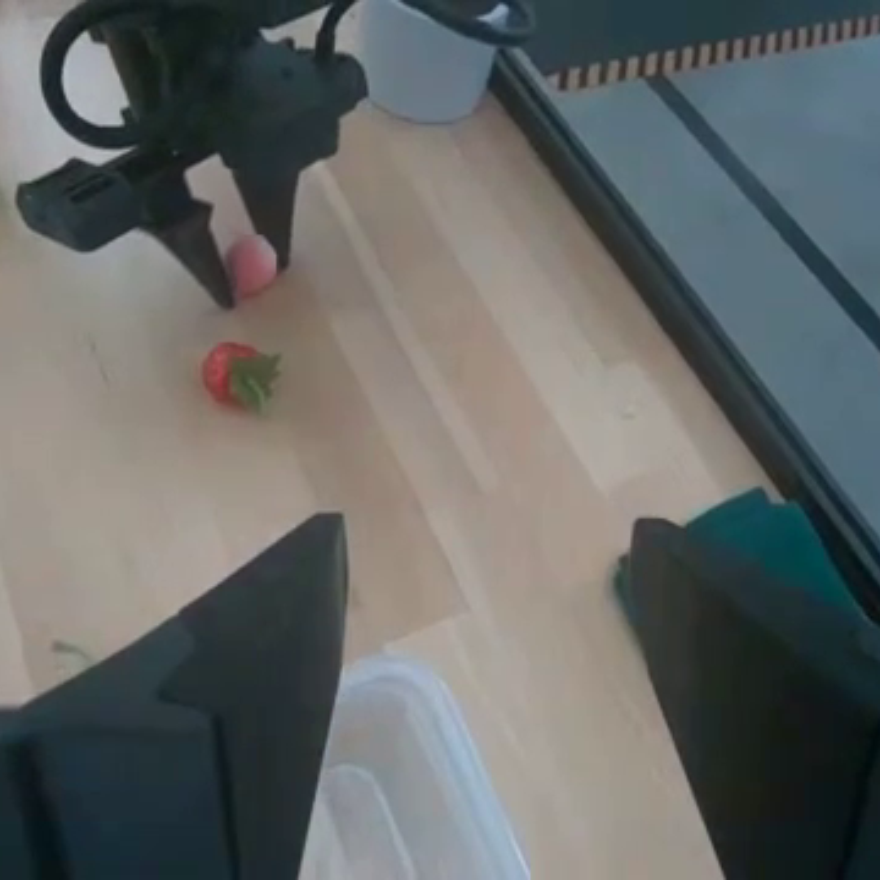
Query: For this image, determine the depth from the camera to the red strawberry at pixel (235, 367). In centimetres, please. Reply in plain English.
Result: Measured from the camera, the red strawberry at pixel (235, 367) is 38.7 centimetres away.
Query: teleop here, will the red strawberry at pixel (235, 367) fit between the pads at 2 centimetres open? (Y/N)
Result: N
